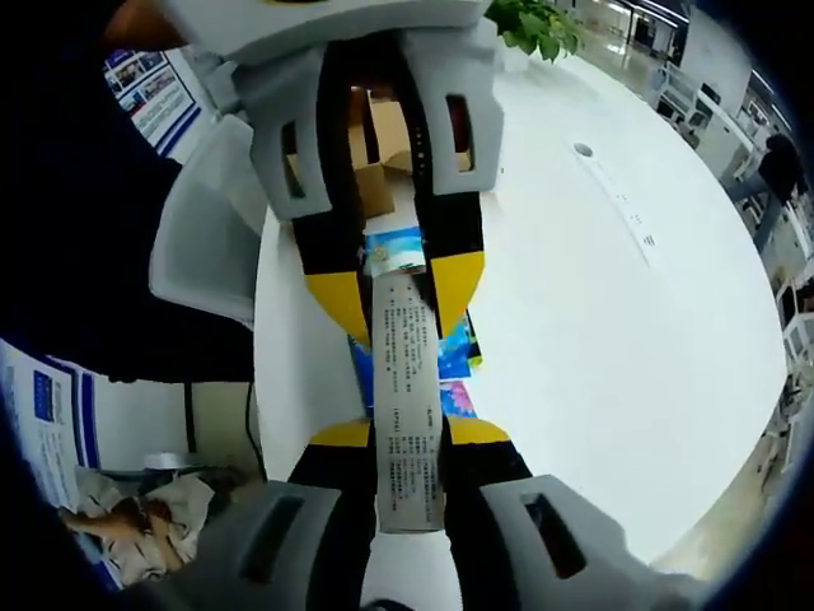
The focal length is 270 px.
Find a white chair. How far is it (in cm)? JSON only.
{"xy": [205, 243], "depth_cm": 31.3}
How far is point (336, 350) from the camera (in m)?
0.30
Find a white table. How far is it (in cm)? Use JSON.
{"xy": [598, 320], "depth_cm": 25.8}
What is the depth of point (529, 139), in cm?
39.1
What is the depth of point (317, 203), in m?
0.09
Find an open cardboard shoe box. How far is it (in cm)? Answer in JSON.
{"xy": [375, 191], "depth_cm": 31.8}
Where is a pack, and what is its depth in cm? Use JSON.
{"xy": [407, 383], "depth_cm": 11.0}
